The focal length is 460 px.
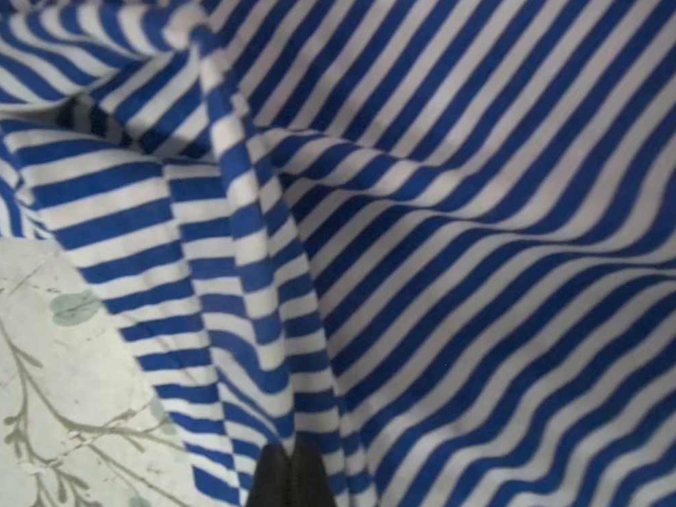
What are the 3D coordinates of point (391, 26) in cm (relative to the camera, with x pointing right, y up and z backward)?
(1.4, 5.8, -12.2)

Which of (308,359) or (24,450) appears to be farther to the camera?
(24,450)

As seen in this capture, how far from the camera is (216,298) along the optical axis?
12.6 centimetres

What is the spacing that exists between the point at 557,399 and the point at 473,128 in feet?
0.238

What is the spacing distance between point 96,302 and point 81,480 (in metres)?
0.055

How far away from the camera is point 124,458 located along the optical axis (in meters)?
0.146

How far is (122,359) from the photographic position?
142mm

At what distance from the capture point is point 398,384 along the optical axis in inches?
5.38

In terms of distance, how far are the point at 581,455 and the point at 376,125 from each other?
10.1cm

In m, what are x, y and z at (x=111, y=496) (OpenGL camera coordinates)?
(-0.075, -0.073, -0.148)

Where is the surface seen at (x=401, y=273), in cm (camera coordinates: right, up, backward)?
(1.7, -0.5, -13.3)

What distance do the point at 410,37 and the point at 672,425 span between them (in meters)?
0.119

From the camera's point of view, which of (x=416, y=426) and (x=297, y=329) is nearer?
(x=297, y=329)

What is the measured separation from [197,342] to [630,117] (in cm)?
13.1

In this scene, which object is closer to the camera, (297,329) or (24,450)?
(297,329)

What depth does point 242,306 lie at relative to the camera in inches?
4.71

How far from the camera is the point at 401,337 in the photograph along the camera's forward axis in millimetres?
135

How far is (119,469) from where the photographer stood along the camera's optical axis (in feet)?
0.481

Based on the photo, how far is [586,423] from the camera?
5.31 inches

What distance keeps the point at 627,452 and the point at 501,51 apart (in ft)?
0.345

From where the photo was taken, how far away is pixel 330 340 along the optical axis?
5.36 inches
